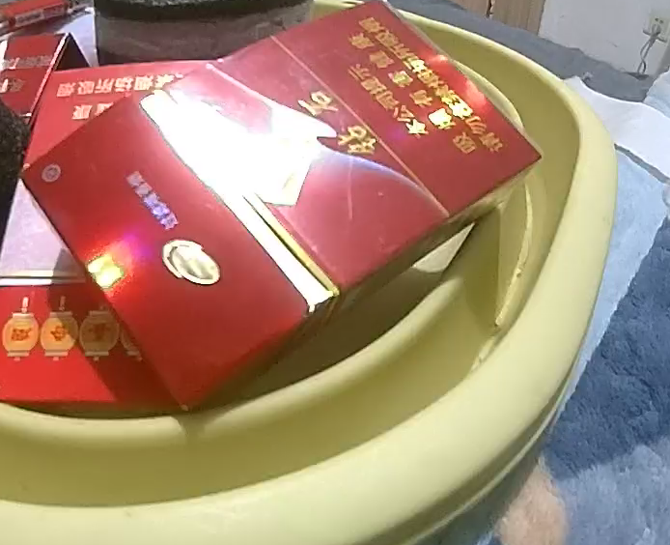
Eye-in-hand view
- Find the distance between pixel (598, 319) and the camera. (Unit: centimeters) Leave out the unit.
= 15.2
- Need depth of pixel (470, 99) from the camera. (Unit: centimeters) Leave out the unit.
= 10.9
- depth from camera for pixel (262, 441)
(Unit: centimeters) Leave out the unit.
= 9.2
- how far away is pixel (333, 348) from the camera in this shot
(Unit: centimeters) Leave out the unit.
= 11.1
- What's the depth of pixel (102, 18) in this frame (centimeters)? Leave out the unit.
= 13.9
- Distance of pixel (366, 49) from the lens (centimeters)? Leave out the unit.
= 11.1
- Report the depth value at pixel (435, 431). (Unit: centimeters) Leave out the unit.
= 8.5
